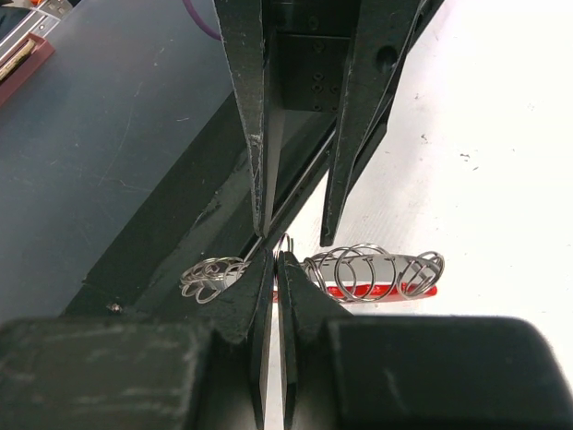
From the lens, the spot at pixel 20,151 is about 47.0 centimetres away.
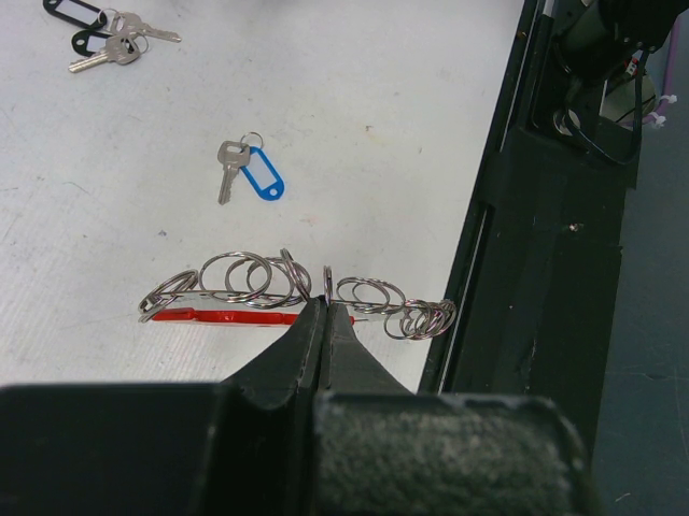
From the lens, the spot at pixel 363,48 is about 38.2 centimetres away.
